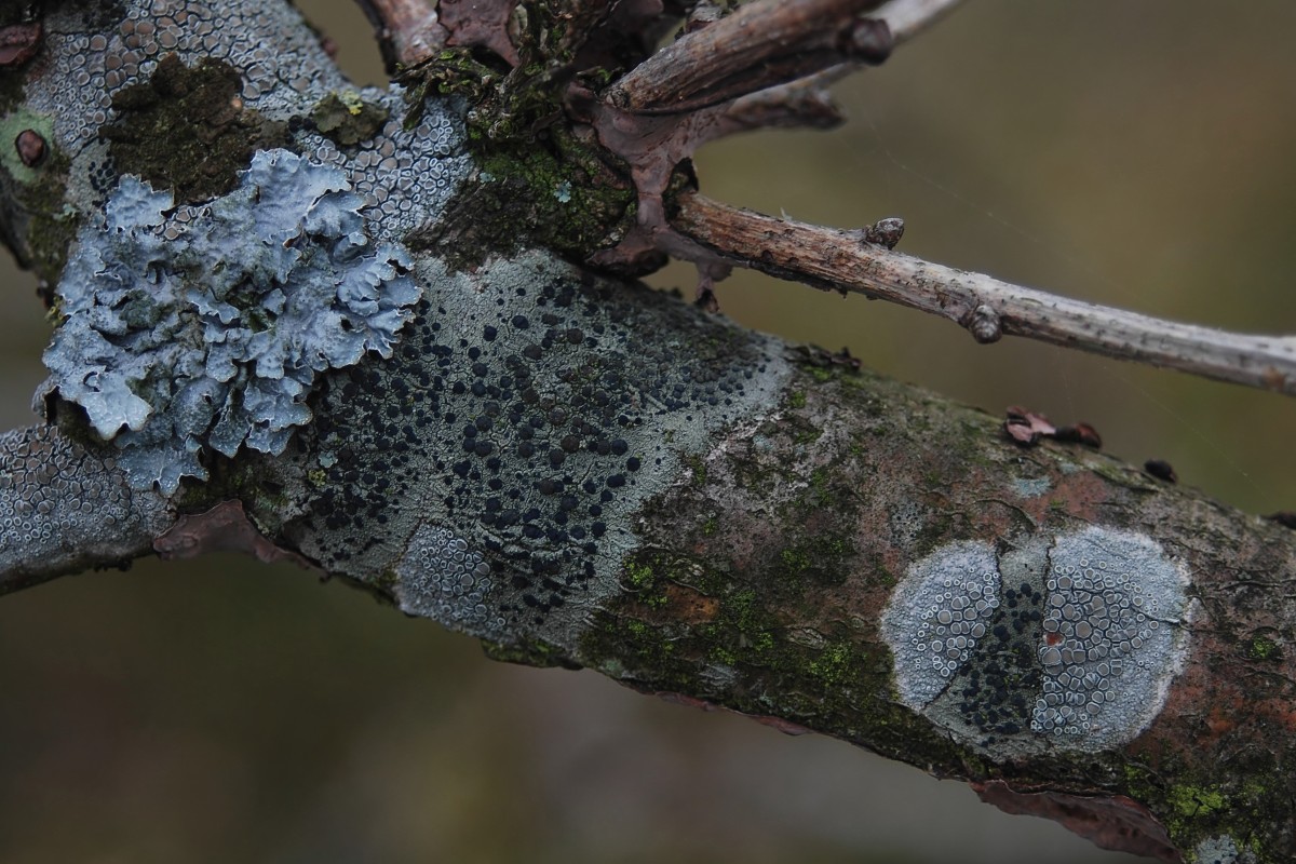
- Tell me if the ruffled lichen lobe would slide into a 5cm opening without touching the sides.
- yep
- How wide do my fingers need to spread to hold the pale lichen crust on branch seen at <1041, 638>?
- 1.8cm
